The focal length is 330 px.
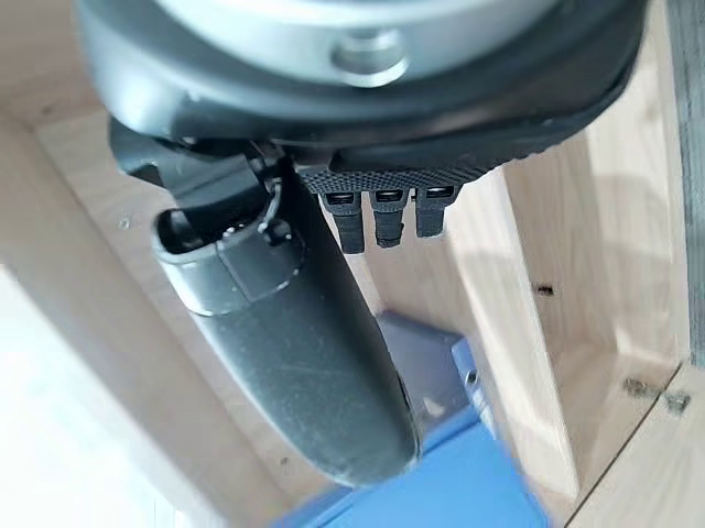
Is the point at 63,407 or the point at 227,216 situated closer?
the point at 227,216

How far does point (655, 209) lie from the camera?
0.542 m

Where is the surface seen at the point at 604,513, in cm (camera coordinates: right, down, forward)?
(36.3, 34.3, 47.5)

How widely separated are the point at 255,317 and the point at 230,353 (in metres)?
0.011

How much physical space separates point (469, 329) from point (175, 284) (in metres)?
0.453

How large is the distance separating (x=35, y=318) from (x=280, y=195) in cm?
20.2

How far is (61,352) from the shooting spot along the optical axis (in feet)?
0.643

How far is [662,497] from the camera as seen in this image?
47.1 centimetres

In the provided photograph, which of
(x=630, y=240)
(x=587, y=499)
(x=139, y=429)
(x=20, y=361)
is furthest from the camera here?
(x=630, y=240)

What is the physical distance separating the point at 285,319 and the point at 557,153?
0.700 meters

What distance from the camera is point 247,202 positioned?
0.061 metres

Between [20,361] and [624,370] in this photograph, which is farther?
[624,370]

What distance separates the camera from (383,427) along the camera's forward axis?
87 millimetres

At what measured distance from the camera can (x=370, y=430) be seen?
0.085 metres

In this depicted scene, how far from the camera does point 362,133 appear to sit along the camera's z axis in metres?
0.057

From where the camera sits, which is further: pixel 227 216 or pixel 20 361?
pixel 20 361

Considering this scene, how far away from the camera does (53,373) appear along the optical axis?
20.1 cm

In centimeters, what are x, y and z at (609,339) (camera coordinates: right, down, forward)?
(55.2, 13.9, 71.5)

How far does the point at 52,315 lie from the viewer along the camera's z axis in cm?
19.0

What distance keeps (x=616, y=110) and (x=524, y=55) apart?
647 mm

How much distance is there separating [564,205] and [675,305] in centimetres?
25.8

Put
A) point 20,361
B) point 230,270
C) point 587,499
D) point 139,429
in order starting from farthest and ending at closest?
point 587,499 > point 139,429 > point 20,361 > point 230,270

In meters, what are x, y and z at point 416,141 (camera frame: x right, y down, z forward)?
(0.012, -0.024, 0.061)
